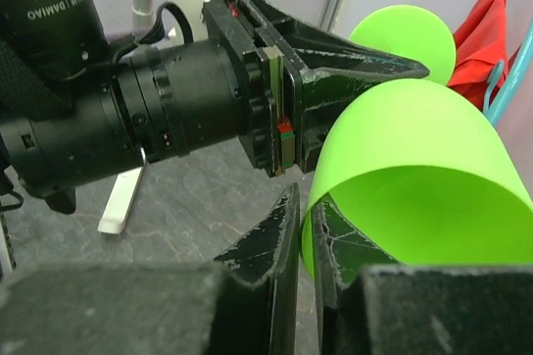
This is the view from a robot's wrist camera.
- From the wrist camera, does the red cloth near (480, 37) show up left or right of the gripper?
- Right
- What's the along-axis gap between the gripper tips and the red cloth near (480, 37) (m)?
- 0.288 meters
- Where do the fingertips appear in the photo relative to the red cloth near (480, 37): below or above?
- Below
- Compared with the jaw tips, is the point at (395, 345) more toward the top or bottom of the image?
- Bottom
